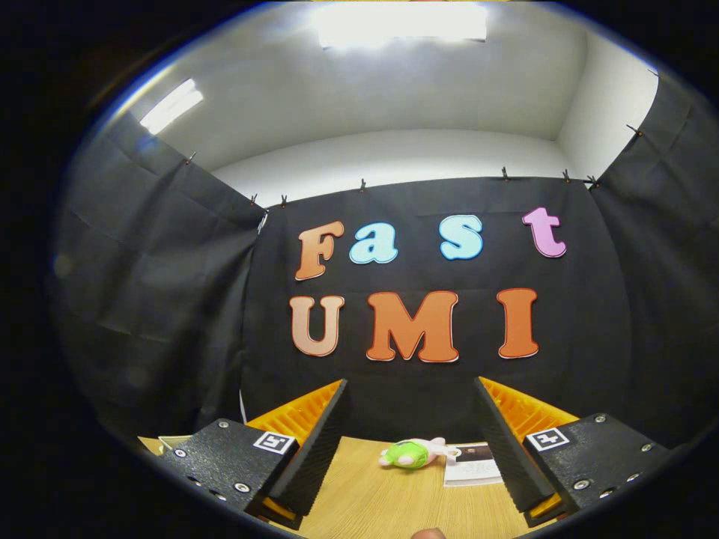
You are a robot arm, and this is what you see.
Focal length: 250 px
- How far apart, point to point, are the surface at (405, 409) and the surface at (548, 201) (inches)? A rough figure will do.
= 52
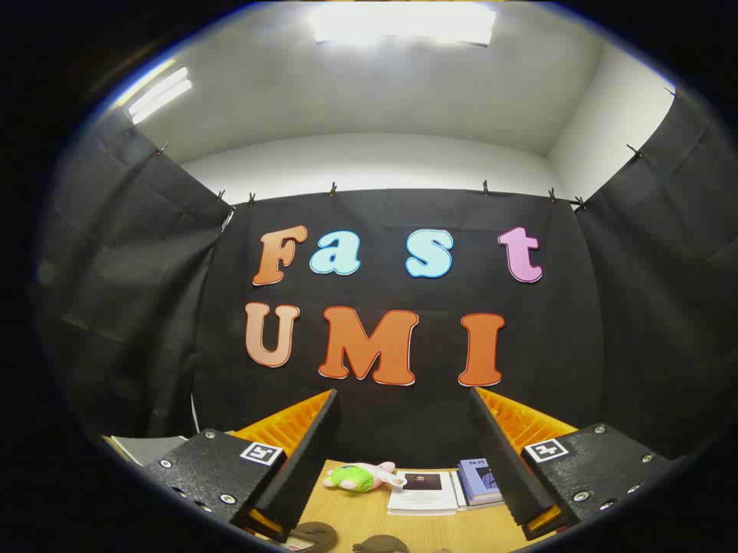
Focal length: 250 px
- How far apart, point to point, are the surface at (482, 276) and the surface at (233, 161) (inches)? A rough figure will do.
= 118
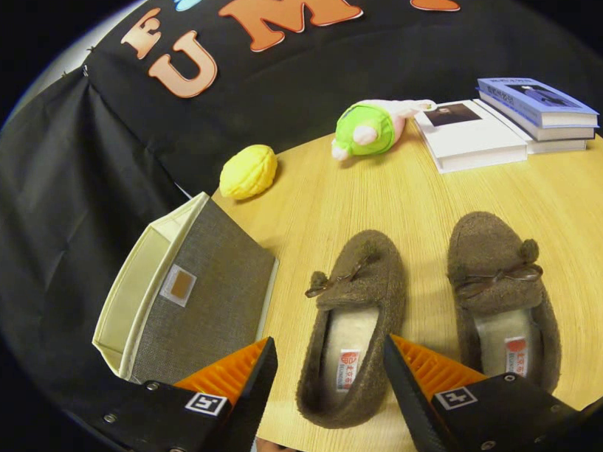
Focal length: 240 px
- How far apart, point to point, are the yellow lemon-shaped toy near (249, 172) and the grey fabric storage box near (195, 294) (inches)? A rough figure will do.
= 16
